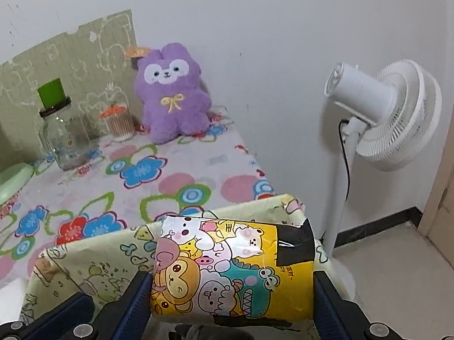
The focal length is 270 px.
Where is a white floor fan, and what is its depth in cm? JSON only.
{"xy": [396, 109], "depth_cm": 48.7}
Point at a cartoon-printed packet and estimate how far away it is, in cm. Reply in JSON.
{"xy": [227, 273], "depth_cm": 10.9}
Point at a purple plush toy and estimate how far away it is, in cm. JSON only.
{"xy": [167, 83], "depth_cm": 47.1}
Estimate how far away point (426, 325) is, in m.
0.774
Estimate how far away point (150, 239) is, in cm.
17.8
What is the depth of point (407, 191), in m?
1.018
